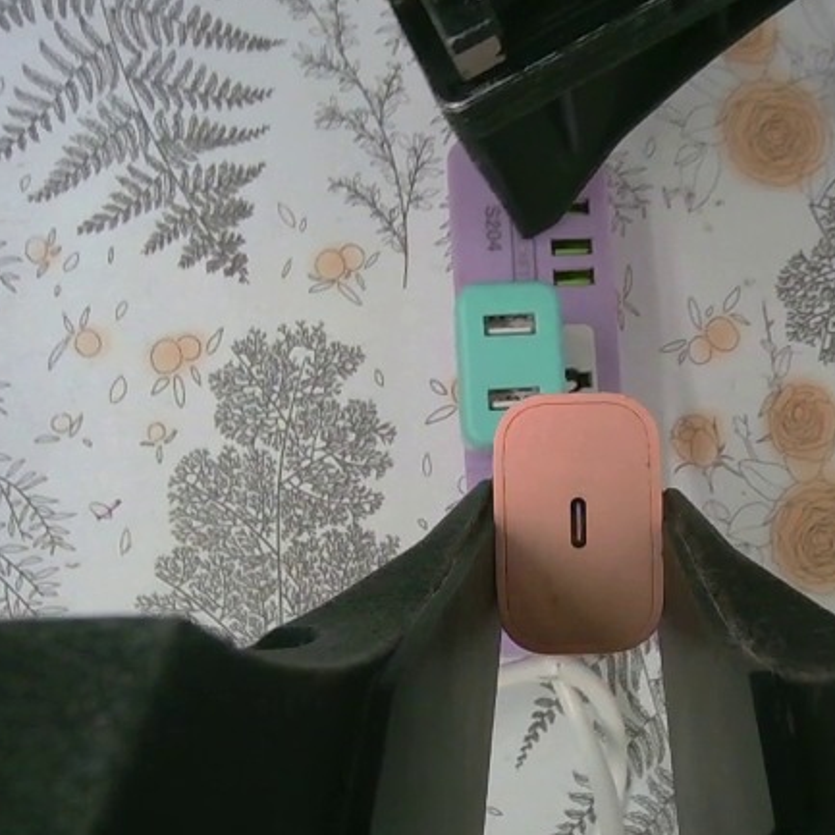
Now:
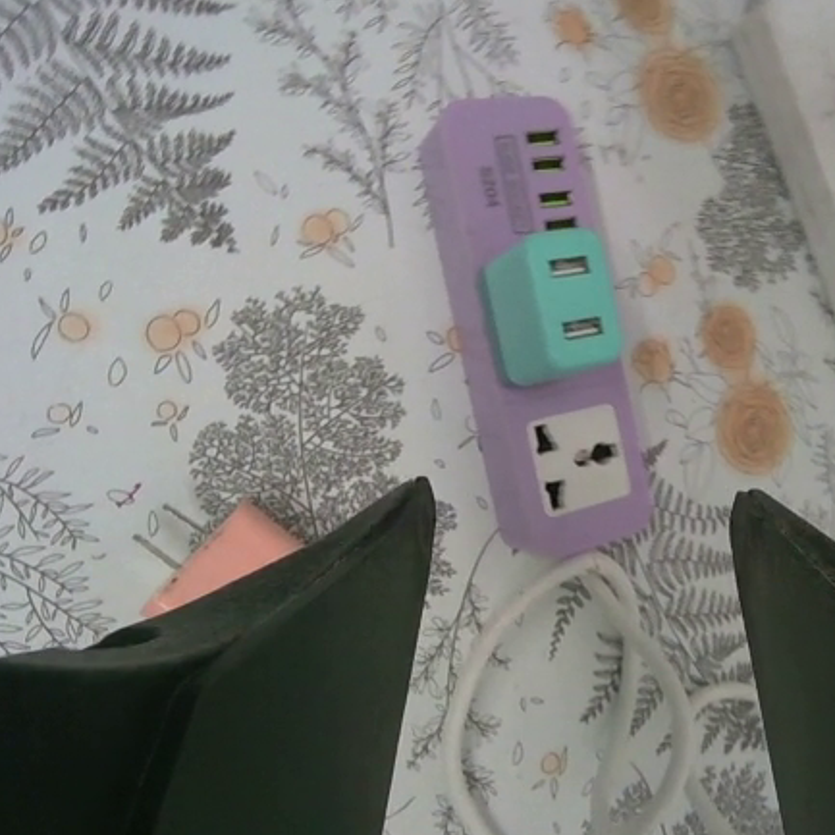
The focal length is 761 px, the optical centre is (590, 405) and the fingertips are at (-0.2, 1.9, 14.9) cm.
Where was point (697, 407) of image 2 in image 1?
[747, 502]
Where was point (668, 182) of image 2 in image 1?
[745, 232]
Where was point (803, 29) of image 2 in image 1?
out of view
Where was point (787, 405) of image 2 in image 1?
out of view
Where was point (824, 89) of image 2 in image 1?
out of view
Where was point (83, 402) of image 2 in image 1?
[84, 414]
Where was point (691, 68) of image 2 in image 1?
[793, 102]
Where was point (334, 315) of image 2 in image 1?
[333, 353]
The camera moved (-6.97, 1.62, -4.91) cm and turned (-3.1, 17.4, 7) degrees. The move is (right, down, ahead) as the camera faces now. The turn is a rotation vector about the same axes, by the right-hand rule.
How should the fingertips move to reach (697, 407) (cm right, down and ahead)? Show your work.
Same point in image 1: (747, 502)
Lens distortion: small
Corrected for the turn = (747, 502) rotated by (3.1, -17.4, -7) degrees = (522, 453)
Disparity in x = 522 - 697 = -175 px
Pixels from centre = 522 - 590 = -68 px
Depth = (focal length * move right - pixels from centre * move ahead) / disparity = (761 * (-6.97) - (-68) * (-4.91)) / (-175) = (-5304.17 - 333.88) / (-175) = -5638.05 / (-175) = 32.2 cm
Right of the camera = (x - centre x) * depth / focal length = (697 - 590) * 32.2 / 761 = 4.5 cm
Down from the camera = (y - centre y) * depth / focal length = (407 - 405) * 32.2 / 761 = 0.1 cm
From the fingertips = (right, down, depth) - fingertips = (4.5, 0.1, 32.2) - (-0.2, 1.9, 14.9) = (4.7, -1.8, 17.3) cm
Between the fingers? no
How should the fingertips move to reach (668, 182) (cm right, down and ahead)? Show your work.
Same point in image 1: (745, 232)
Lens distortion: small
Corrected for the turn = (745, 232) rotated by (3.1, -17.4, -7) degrees = (488, 187)
Disparity in x = 488 - 668 = -180 px
Pixels from centre = 488 - 590 = -102 px
Depth = (focal length * move right - pixels from centre * move ahead) / disparity = (761 * (-6.97) - (-102) * (-4.91)) / (-180) = (-5304.17 - 500.82) / (-180) = -5804.99 / (-180) = 32.2 cm
Right of the camera = (x - centre x) * depth / focal length = (668 - 590) * 32.2 / 761 = 3.3 cm
Down from the camera = (y - centre y) * depth / focal length = (182 - 405) * 32.2 / 761 = -9.4 cm
From the fingertips = (right, down, depth) - fingertips = (3.3, -9.4, 32.2) - (-0.2, 1.9, 14.9) = (3.5, -11.3, 17.3) cm
Between the fingers? no
